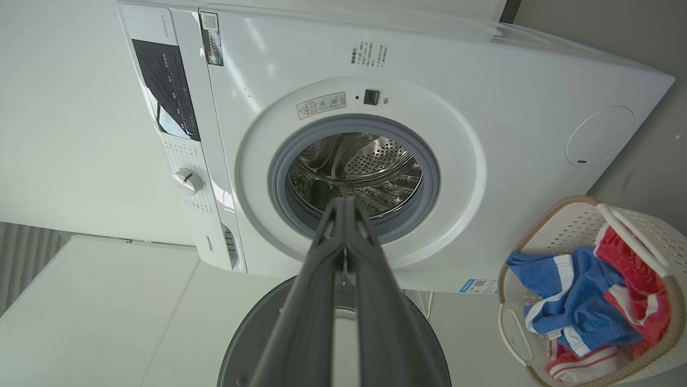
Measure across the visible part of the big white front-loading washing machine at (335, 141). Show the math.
Physical size ~ 80.3 cm
Edge pixels: (155, 124), (606, 167)
Size in the image = sqrt((606 - 155)**2 + (167 - 124)**2) = 453 px
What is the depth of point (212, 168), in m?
0.499
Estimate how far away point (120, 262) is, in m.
1.166
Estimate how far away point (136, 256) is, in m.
1.199
